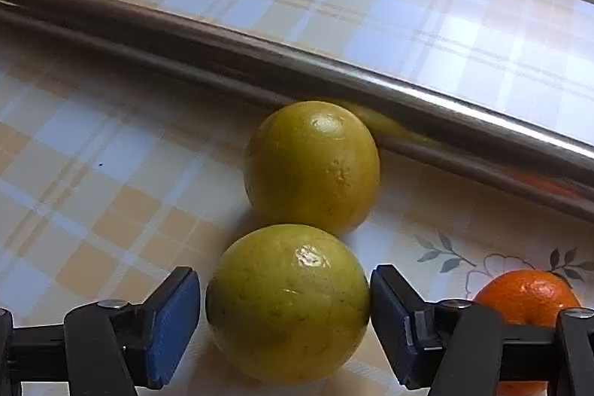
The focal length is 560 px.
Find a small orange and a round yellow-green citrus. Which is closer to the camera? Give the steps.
Small orange: at (532, 297), depth: about 15.0 cm
Round yellow-green citrus: at (286, 294), depth: about 13.0 cm
Comparison: 13.0 < 15.0
Closer to the camera: round yellow-green citrus
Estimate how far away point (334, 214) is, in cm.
18.2
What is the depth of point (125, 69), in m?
0.265
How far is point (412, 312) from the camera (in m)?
0.106
